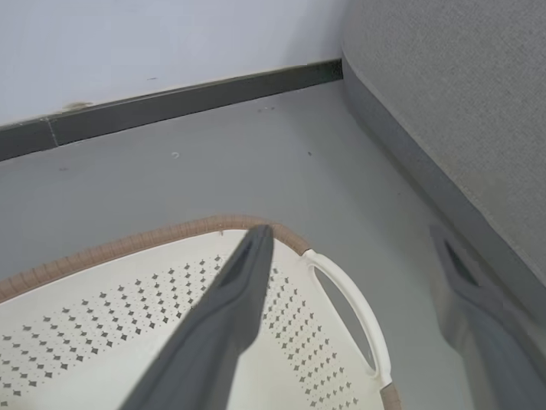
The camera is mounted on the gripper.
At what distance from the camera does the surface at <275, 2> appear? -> 18.4 in, roughly.
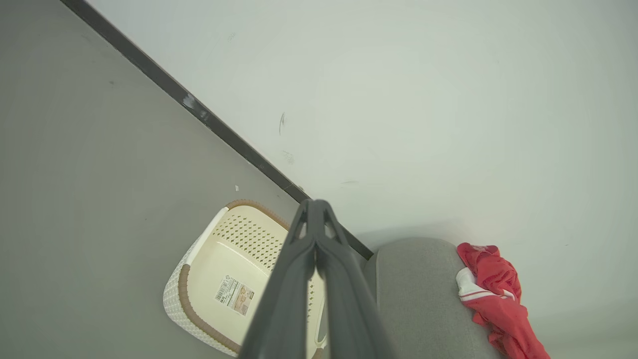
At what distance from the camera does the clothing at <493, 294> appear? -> 21.0 in, roughly.
